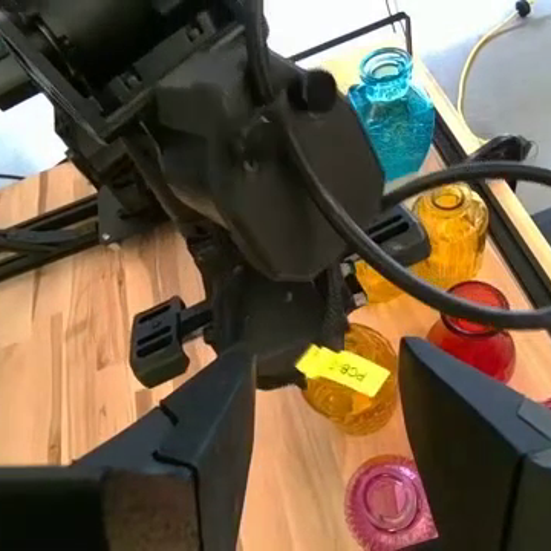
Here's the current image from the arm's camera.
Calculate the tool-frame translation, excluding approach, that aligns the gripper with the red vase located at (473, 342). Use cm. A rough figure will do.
12cm right and 11cm down.
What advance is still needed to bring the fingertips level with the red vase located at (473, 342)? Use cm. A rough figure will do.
20cm.
